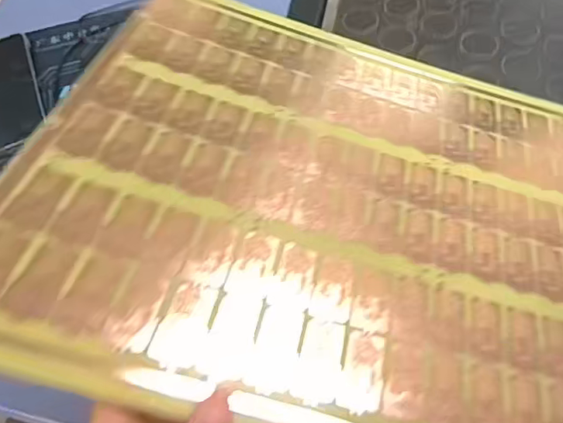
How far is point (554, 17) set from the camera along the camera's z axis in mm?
519

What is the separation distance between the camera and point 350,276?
13.16 inches

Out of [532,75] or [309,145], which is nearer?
[309,145]

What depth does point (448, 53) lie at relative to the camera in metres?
0.515

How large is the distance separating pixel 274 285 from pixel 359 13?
1.238 feet

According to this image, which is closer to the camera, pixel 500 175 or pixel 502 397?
pixel 502 397

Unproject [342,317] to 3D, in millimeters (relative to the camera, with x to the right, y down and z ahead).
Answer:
(39, 64, 317)

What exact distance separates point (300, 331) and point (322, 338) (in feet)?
0.045

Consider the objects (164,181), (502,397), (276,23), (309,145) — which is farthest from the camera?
(276,23)

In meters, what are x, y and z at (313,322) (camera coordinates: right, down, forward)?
(0.021, 0.065, 0.314)

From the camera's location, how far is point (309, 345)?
1.005 feet

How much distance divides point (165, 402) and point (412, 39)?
43.2 centimetres

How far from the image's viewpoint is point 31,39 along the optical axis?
2.029 feet

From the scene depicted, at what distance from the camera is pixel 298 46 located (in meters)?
0.450

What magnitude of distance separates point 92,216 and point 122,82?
11.5 cm

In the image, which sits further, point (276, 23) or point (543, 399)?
point (276, 23)

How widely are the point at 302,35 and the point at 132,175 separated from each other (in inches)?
8.31

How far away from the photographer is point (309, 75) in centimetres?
43.2

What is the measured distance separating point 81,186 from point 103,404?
0.129 m

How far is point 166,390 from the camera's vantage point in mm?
281

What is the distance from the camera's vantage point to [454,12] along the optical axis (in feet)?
1.801

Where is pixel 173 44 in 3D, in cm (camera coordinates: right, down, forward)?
(-8.5, -13.6, 42.2)

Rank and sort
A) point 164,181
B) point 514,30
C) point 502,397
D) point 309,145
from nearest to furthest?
1. point 502,397
2. point 164,181
3. point 309,145
4. point 514,30
